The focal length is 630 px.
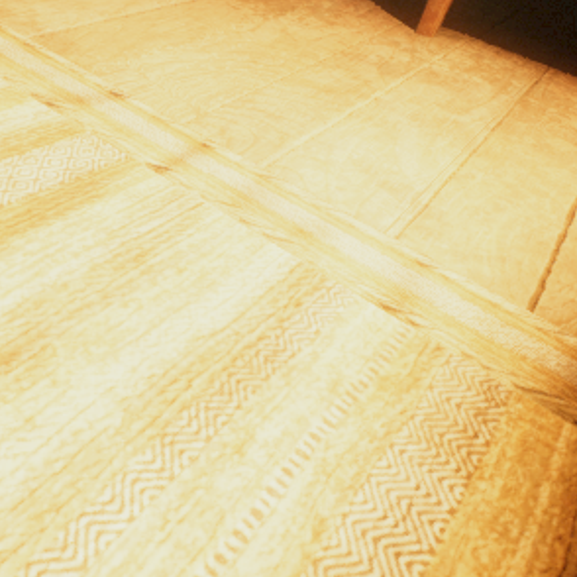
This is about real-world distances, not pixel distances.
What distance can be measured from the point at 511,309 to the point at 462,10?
6.09 ft

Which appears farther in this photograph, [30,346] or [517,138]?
[517,138]

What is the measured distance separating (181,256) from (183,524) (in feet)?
1.21

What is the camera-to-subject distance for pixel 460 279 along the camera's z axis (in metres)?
1.05

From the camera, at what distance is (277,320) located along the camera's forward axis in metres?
0.82

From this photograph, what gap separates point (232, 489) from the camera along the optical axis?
638mm

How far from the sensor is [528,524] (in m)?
0.73

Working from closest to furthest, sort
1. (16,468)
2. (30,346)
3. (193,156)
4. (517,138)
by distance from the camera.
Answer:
(16,468), (30,346), (193,156), (517,138)

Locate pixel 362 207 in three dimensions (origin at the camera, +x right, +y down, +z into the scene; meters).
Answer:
(0.12, -0.15, 1.14)

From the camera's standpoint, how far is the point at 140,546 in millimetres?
570

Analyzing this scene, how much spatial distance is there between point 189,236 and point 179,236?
15mm

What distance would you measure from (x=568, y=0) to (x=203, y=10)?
2131 millimetres

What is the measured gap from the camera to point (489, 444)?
0.79m

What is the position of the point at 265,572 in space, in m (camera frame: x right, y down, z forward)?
(-0.03, 0.24, 0.59)

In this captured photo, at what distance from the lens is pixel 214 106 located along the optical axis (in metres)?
1.32

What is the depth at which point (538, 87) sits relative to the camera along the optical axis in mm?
1961

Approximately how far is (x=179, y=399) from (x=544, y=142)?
130 centimetres

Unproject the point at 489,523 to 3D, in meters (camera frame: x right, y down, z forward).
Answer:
(0.19, 0.23, 0.71)

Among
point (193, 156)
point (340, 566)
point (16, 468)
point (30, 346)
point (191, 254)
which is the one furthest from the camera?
point (193, 156)

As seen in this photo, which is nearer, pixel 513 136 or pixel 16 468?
pixel 16 468

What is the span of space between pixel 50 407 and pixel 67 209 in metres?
0.33

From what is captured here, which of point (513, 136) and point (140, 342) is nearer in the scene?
point (140, 342)

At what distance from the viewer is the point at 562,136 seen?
1700 mm
